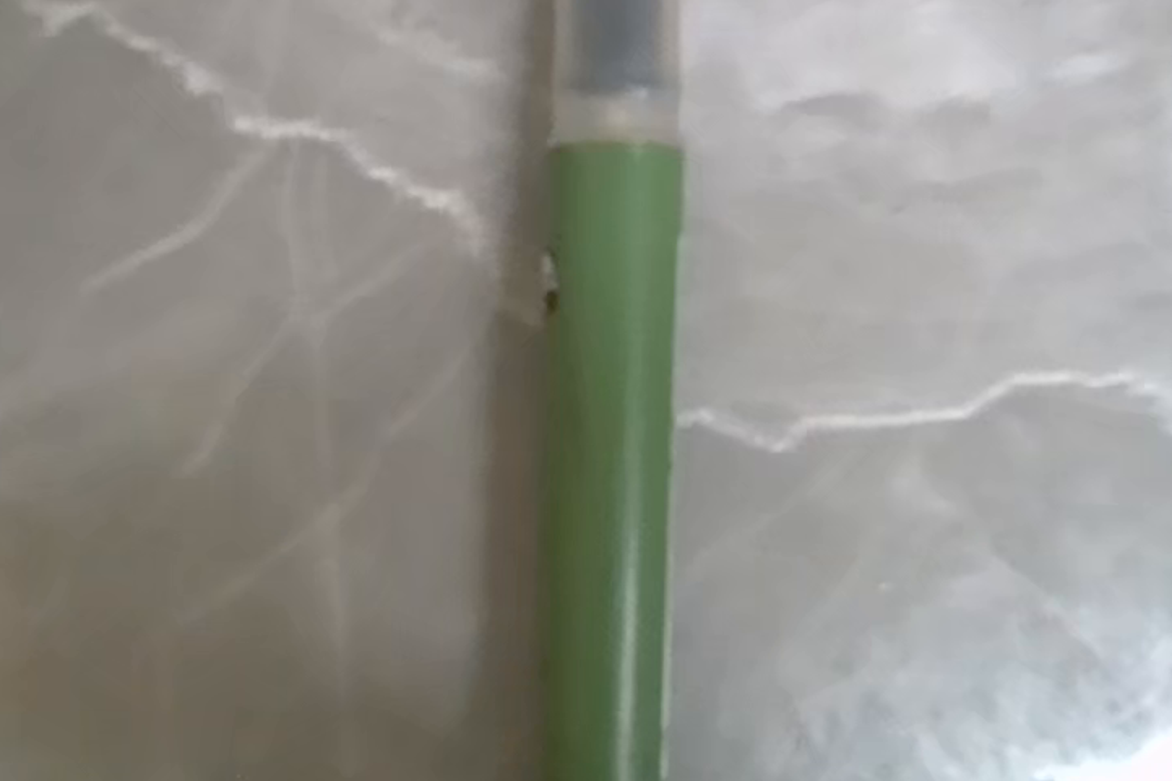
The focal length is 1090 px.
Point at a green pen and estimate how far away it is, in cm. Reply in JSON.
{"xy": [616, 168], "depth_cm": 9.0}
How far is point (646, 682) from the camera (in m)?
0.092
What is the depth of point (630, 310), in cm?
9.1
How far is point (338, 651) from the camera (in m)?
0.097
